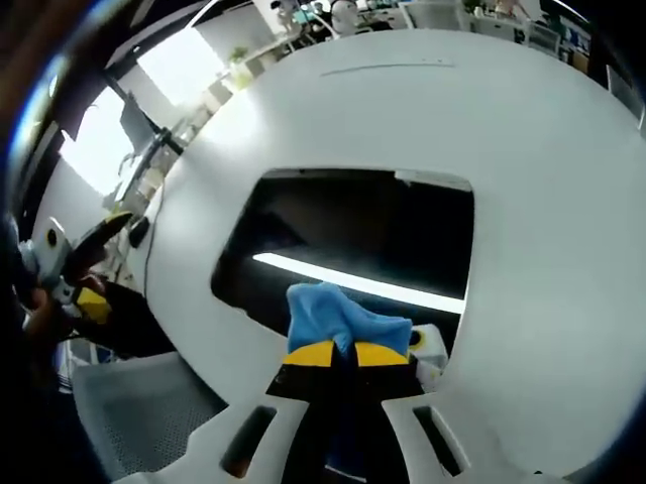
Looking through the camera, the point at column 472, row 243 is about 5.1 inches away.
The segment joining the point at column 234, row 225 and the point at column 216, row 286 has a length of 2.8 inches.
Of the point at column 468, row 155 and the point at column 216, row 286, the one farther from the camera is the point at column 216, row 286.
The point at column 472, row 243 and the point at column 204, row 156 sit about 20.1 inches from each other.
